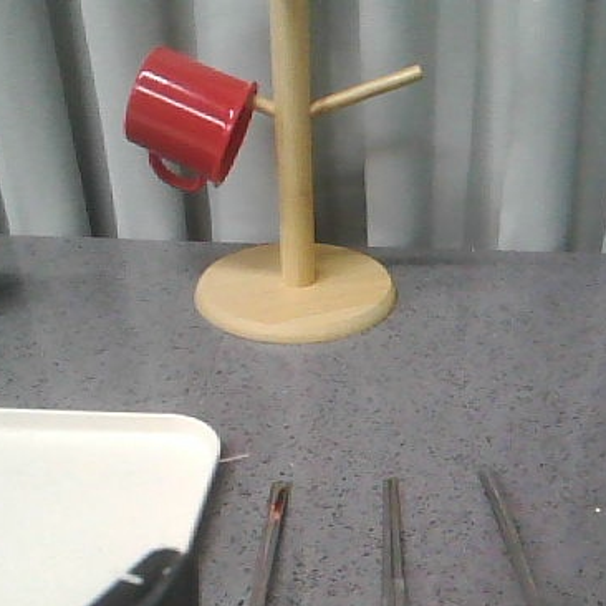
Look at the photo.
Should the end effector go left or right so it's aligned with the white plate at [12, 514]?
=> Should be left.
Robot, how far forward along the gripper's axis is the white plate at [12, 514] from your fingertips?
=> It's 10.1 in.
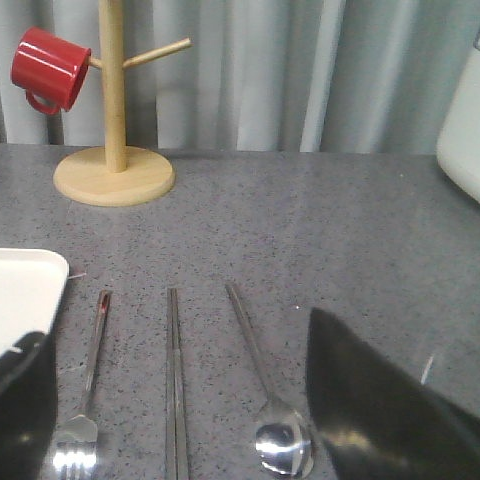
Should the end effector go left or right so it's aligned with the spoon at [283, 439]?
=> Should be right.
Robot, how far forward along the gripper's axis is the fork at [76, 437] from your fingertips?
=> It's 5.7 in.
